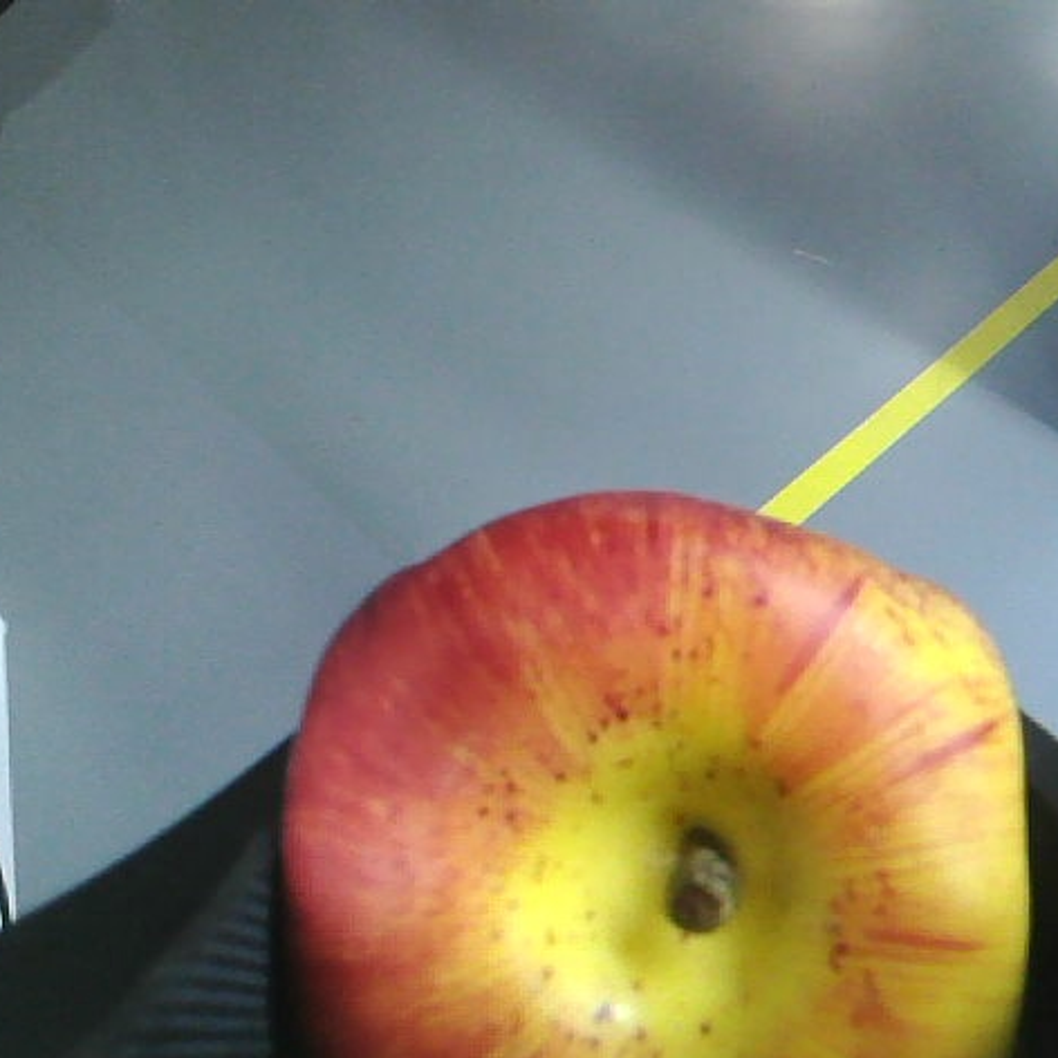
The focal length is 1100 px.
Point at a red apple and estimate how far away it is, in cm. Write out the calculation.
Pixel: (651, 785)
Opposite edges: (288, 783), (1025, 783)
Span in pixels = 1025 - 288 = 737 px
Physical span ≈ 6.3 cm
Distance from the camera = focal length · physical span / span in pixels = 1100 · 6.3 / 737 = 9.4 cm
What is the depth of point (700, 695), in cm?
9.5
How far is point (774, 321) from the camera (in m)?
1.685
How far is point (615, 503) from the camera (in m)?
0.106
